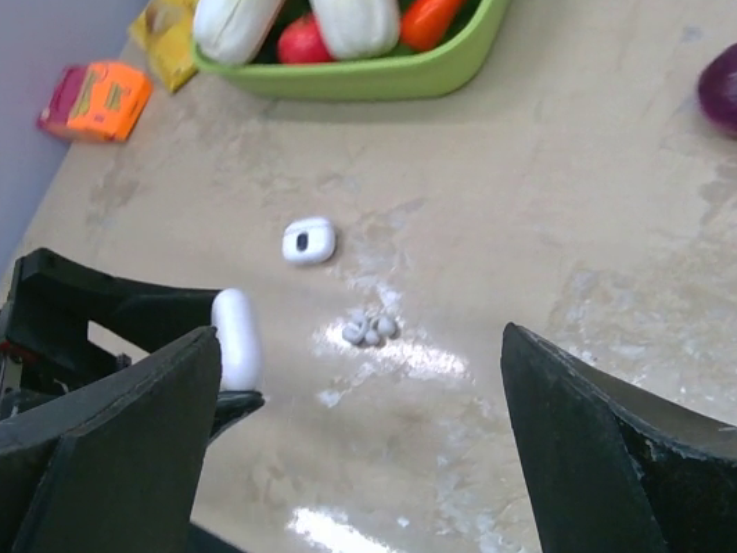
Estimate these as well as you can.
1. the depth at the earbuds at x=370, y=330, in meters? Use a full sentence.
Along the camera's viewing axis, the earbuds at x=370, y=330 is 0.468 m out.
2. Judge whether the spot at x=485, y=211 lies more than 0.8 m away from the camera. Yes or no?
No.
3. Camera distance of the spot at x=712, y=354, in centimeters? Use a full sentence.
The spot at x=712, y=354 sits 36.8 cm from the camera.
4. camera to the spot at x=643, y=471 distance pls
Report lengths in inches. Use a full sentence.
The z-distance from the camera to the spot at x=643, y=471 is 2.9 in.
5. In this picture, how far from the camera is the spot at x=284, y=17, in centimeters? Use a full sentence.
From the lens, the spot at x=284, y=17 is about 56.8 cm away.
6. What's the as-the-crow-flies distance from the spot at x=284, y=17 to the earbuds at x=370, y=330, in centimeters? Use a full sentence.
The estimated distance from the earbuds at x=370, y=330 to the spot at x=284, y=17 is 34.7 cm.
